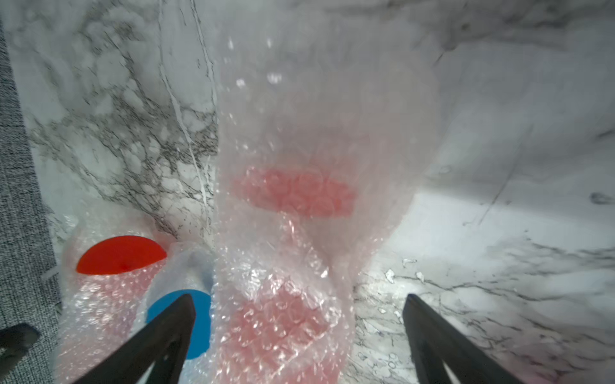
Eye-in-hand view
how far till the fingertips are even with the bubble wrap near (101, 299)
Give it in cm. A rough figure will do.
The axial distance from the jaws to the bubble wrap near (101, 299) is 6 centimeters.
does the gripper need to shift left to line up with the bubble wrap near (101, 299)
Write 1 for yes and 0 for no.
1
